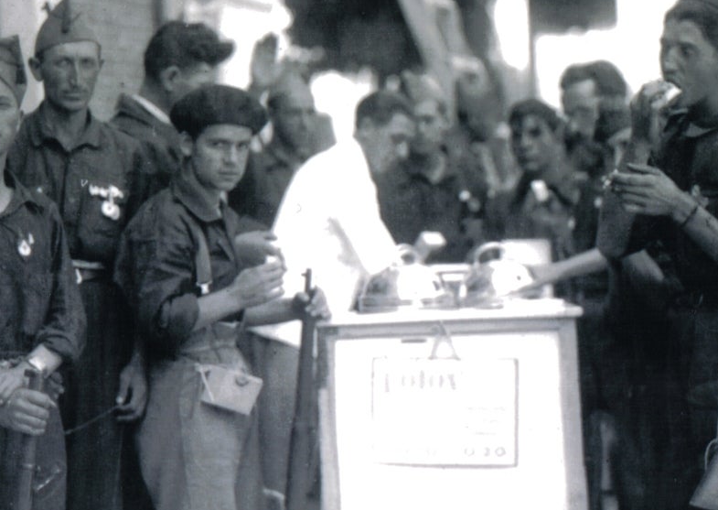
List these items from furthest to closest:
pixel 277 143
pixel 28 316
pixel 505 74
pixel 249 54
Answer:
pixel 505 74, pixel 249 54, pixel 277 143, pixel 28 316

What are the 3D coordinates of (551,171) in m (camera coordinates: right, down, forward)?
(0.87, -0.38, 6.94)

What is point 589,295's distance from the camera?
20.5 ft

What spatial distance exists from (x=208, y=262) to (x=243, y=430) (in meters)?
0.53

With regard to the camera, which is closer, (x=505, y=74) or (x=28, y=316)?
(x=28, y=316)

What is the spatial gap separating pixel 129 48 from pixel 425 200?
2931 mm

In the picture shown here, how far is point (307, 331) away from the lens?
4.60 metres

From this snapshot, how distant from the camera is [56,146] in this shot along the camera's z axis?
5016 mm

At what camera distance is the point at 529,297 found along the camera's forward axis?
540cm

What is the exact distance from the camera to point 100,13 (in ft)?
29.1

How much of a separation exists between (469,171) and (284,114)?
1.60 meters

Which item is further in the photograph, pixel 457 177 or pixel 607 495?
pixel 457 177

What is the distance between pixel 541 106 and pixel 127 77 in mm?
2986

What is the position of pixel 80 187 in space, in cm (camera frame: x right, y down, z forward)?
(-90, -22, 496)

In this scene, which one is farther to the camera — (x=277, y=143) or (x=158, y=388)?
(x=277, y=143)

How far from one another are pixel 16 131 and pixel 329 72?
15.4 m

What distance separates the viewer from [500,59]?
64.0 feet

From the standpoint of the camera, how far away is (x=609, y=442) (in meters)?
5.74

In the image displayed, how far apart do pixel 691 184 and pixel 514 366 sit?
0.74m

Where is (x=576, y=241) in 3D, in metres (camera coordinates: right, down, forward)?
(0.89, -0.06, 6.34)

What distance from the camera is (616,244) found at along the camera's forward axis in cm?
465

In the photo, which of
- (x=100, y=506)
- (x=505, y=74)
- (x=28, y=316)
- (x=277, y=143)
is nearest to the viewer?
(x=28, y=316)

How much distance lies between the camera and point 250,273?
4.50 metres
